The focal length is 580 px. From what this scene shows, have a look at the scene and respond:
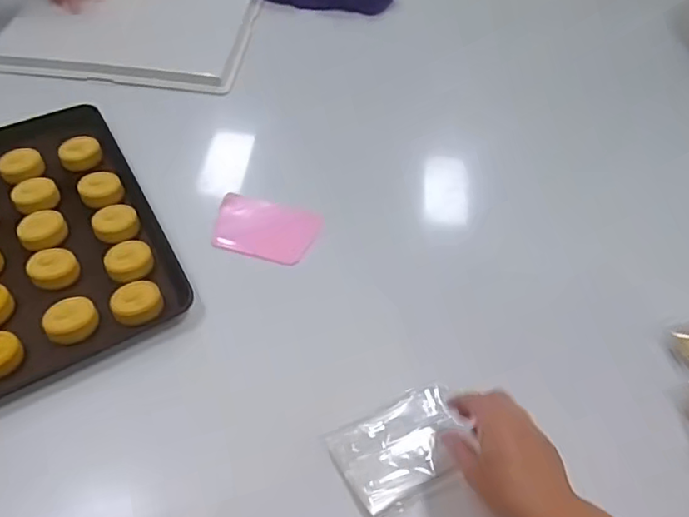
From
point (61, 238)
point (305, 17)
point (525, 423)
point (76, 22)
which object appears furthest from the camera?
point (305, 17)

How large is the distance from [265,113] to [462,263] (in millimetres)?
509

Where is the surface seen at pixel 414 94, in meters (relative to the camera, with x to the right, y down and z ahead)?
(0.140, -0.327, 1.153)

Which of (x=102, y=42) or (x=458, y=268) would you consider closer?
(x=102, y=42)

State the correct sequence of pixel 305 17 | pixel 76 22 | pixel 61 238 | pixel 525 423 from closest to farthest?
pixel 525 423 < pixel 61 238 < pixel 76 22 < pixel 305 17

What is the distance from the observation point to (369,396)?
1.199 metres

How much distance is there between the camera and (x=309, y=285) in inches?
48.00

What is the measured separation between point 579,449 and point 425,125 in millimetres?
667

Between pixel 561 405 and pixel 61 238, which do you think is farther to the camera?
pixel 561 405

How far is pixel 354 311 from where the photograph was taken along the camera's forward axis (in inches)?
48.50

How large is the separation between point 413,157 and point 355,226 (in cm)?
19.0

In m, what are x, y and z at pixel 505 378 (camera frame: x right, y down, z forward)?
(0.310, 0.231, 1.144)

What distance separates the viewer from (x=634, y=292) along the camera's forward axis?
96.9 cm

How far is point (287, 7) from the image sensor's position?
110.0 centimetres

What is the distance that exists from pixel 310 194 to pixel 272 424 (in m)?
0.477

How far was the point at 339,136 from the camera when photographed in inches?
47.81

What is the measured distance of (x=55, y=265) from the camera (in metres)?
0.645

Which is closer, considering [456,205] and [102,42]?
[102,42]

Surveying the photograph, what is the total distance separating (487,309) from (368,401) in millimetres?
304

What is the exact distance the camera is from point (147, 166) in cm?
115.3

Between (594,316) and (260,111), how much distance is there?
748 millimetres

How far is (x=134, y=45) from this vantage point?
3.482ft

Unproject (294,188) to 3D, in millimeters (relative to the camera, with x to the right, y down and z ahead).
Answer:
(-109, -151, 1239)
